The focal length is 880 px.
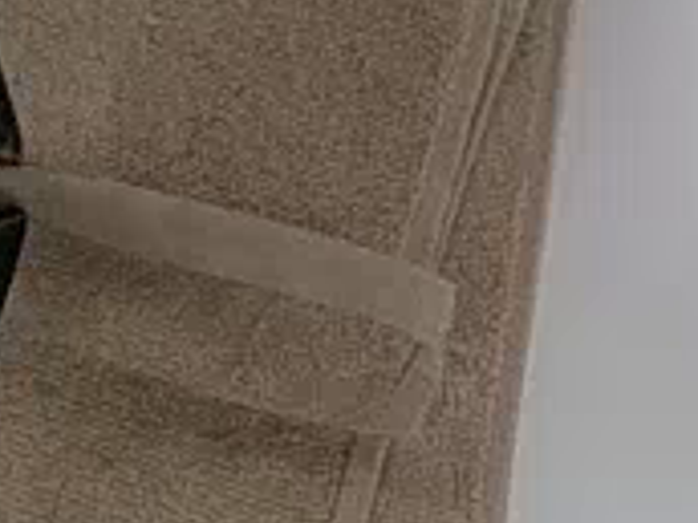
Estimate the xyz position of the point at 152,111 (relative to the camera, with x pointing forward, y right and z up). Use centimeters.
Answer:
(25.2, -5.7, 4.4)

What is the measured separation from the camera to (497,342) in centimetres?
25.8

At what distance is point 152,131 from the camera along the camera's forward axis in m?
0.250

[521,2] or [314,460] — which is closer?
[314,460]

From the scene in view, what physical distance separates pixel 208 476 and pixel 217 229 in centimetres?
6.6

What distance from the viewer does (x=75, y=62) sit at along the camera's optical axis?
0.252 m

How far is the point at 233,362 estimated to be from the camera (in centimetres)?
23.7

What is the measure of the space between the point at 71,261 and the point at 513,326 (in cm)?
12.8

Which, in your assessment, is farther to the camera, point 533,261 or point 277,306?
point 533,261

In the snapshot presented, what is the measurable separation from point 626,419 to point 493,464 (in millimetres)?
45

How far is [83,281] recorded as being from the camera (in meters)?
0.237

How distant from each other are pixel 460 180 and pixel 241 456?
0.101 metres

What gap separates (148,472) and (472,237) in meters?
0.113

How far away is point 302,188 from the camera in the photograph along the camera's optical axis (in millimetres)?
253

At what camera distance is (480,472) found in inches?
9.78

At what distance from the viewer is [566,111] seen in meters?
0.282

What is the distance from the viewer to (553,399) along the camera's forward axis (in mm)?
262

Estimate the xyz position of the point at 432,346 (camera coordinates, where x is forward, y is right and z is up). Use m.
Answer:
(0.248, 0.023, -0.023)

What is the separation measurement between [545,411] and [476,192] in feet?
0.219

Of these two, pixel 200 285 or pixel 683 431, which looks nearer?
pixel 200 285

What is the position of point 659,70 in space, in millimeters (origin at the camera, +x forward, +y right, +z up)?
(291, 103, 64)
